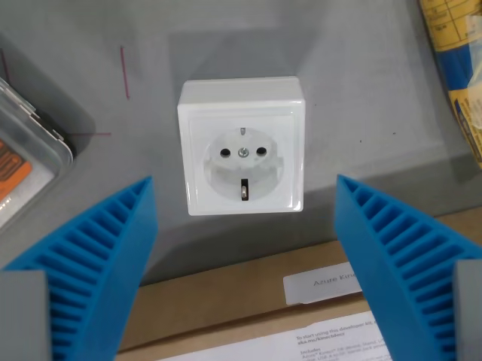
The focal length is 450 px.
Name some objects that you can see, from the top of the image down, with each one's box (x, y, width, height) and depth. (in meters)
- yellow blue package: [419, 0, 63, 168]; 0.220 m
- white power socket: [178, 77, 127, 138]; 0.235 m
- clear plastic case: [0, 78, 74, 153]; 0.252 m
- brown cardboard box: [116, 208, 366, 153]; 0.269 m

